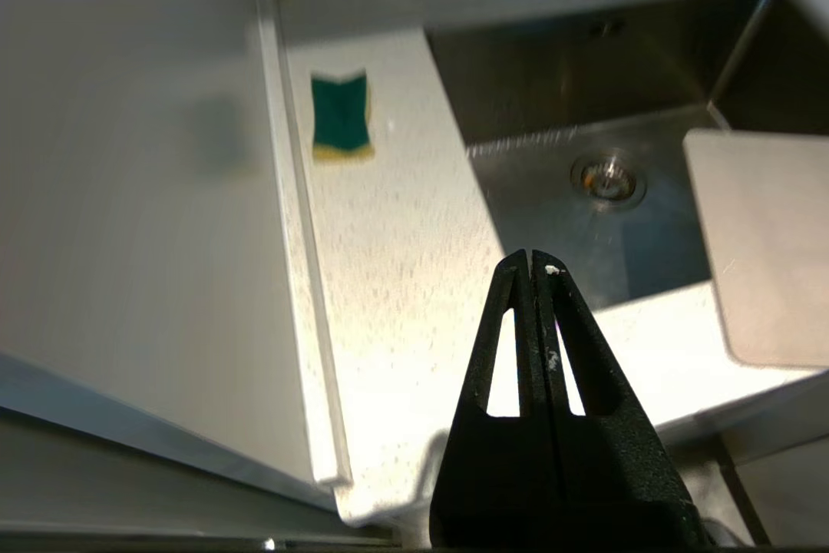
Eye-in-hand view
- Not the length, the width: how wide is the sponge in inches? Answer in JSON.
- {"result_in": 2.0}
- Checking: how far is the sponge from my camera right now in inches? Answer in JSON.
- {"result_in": 19.1}
